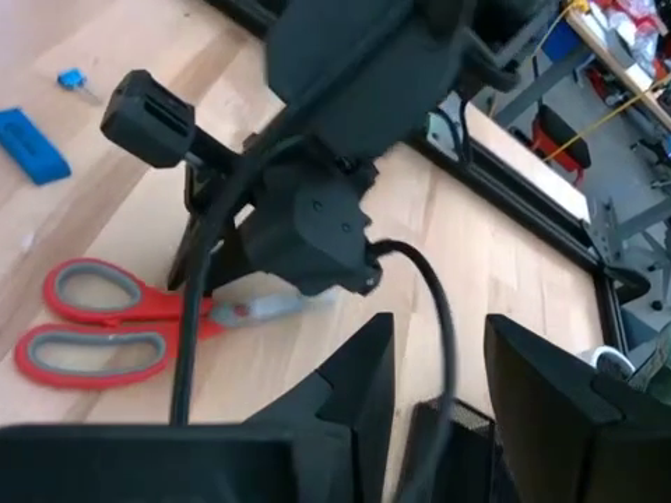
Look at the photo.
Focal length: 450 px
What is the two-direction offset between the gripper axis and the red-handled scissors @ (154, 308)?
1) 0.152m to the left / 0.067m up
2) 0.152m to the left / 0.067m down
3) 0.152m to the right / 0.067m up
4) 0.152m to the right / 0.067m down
2) 0.152m to the left / 0.067m down
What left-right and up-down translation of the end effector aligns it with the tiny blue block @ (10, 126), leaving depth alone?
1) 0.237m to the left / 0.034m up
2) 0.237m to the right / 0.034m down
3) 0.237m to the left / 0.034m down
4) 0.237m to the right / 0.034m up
1) 0.237m to the left / 0.034m up
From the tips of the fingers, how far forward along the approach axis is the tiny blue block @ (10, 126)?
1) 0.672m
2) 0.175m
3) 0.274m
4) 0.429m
2) 0.175m
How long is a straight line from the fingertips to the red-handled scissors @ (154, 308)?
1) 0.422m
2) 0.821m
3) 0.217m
3) 0.217m
